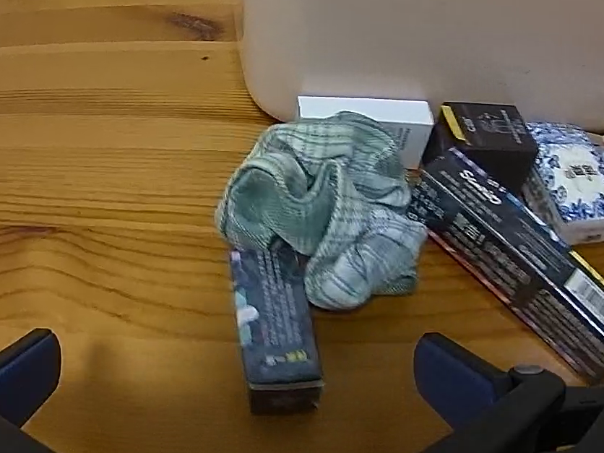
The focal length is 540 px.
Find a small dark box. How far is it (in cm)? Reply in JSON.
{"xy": [279, 334], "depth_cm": 17.0}
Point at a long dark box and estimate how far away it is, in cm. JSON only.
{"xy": [519, 256], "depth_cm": 18.4}
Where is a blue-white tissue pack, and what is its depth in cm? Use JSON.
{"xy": [579, 183], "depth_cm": 21.2}
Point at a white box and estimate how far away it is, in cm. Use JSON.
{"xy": [365, 111], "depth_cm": 22.8}
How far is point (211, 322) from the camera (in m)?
0.19
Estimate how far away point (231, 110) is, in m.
0.27
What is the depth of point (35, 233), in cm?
22.1
